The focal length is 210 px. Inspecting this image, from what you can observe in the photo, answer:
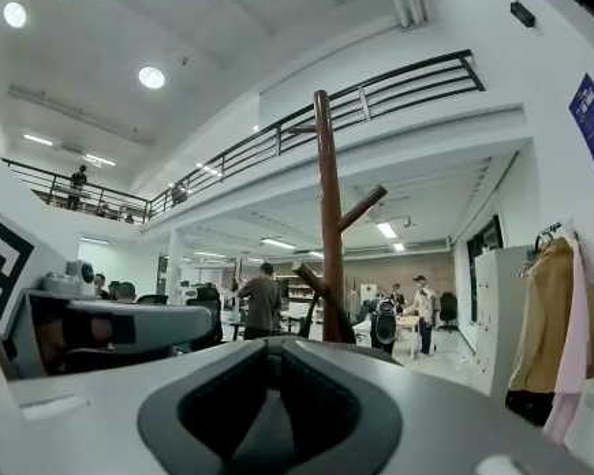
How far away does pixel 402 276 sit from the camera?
5.750m

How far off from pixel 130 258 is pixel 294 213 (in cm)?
599.0

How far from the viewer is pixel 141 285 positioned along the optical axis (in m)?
5.891

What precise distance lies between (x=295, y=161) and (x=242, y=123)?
311.1cm

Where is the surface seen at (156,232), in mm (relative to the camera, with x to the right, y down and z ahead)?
(-3573, -134, 4581)

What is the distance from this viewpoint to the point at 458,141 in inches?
57.07

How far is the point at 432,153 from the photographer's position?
1569 mm

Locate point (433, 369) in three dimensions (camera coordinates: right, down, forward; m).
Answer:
(2.470, 2.311, 2.971)

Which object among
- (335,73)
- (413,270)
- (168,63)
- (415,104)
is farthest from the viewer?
(413,270)

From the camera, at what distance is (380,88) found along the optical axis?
7.035ft

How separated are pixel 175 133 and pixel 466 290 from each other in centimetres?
950.3

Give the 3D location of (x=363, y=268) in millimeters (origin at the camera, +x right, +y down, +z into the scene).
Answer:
(2141, 972, 6436)

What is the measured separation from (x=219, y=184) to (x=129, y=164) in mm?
6618

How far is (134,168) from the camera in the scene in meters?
6.758

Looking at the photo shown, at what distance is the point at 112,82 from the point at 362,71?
221.19 inches

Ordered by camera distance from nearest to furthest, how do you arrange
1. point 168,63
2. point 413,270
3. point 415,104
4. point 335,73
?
point 415,104, point 335,73, point 168,63, point 413,270

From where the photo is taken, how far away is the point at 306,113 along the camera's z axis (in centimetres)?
273.1

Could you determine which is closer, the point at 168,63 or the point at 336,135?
the point at 336,135

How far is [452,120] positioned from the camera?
1478 millimetres

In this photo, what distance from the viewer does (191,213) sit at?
360.9 cm

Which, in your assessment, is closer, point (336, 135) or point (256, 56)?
point (336, 135)

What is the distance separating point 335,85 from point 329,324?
3.345 meters

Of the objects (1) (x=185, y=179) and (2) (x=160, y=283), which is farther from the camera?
(2) (x=160, y=283)
